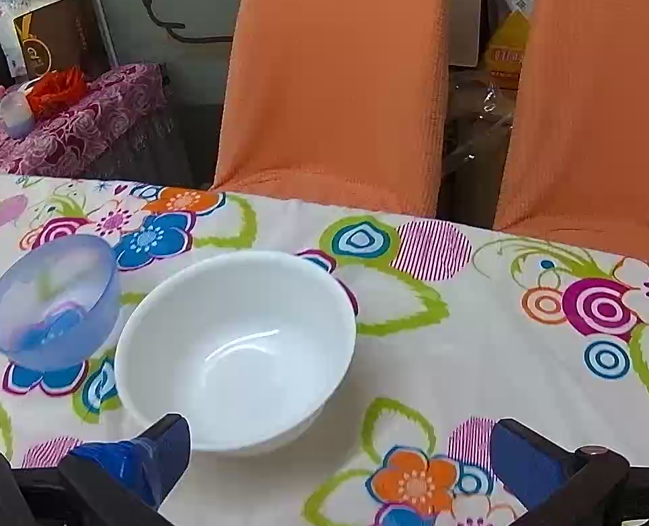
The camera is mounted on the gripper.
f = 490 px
For this image, determine the depth of the spot at pixel (37, 78). I need it in m. 1.38
Is the spot at pixel (15, 62) or the spot at pixel (99, 288) the nearer one? spot at pixel (99, 288)
Give the 3D distance separating the spot at pixel (148, 114) and the spot at pixel (15, 62). I need it in m. 0.85
Who's closer to the camera, the spot at pixel (148, 114) or the spot at pixel (485, 433)? spot at pixel (485, 433)
